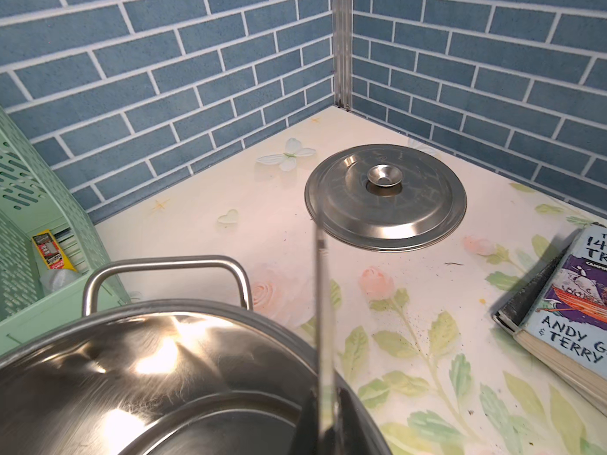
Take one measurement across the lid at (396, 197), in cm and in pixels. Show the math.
Real span ≈ 25.6 cm
Opposite edges: (305, 197), (465, 197)
Span in pixels = 465 − 305 = 160 px
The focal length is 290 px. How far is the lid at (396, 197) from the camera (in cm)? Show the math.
Depth = focal length × real span / span in pixels = 290 × 25.6 / 160 = 46.4 cm
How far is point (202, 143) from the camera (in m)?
0.564
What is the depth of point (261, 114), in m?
0.624
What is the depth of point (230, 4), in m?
0.489
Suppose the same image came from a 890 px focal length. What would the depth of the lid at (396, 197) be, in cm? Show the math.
Depth = focal length × real span / span in pixels = 890 × 25.6 / 160 = 142.4 cm
